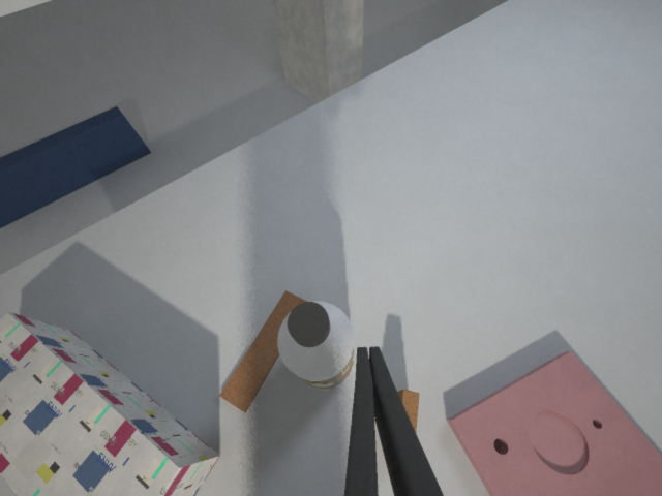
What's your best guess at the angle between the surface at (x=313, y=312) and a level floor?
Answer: 0 degrees
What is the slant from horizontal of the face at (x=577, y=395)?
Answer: 0 degrees
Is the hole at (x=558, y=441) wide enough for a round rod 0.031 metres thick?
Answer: yes
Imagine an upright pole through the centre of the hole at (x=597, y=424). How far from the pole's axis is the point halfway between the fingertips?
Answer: 0.229 metres
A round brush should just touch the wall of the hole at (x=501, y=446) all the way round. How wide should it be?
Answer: 0.013 metres
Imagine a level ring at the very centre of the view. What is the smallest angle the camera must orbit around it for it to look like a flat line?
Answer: 60 degrees
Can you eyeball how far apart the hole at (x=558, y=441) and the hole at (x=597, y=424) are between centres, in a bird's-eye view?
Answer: 0.043 metres
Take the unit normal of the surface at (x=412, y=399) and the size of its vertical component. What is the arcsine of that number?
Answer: 89 degrees
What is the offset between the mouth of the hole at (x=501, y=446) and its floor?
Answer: 0.015 metres
